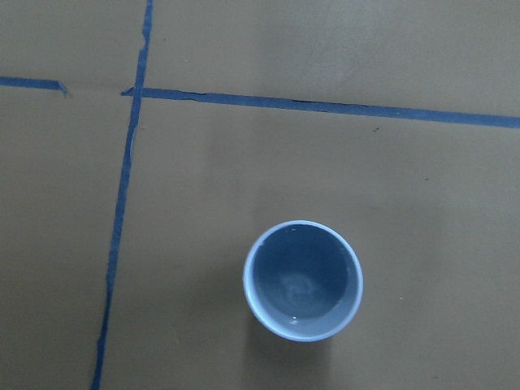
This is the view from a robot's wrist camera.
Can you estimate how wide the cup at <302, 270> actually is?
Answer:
7.9 cm
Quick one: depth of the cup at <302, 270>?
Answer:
33.8 cm
